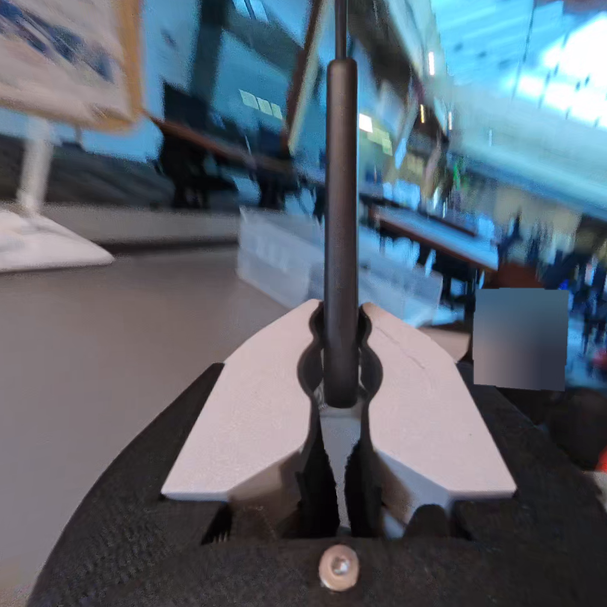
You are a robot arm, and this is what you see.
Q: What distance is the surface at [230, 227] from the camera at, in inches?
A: about 33.6 in
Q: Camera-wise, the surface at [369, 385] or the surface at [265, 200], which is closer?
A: the surface at [369, 385]
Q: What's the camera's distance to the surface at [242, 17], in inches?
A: about 200.9 in
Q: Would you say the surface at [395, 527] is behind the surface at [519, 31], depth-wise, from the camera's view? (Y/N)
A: N
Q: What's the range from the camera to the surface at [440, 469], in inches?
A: about 2.4 in
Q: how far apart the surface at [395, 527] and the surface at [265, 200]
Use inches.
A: about 138.7 in
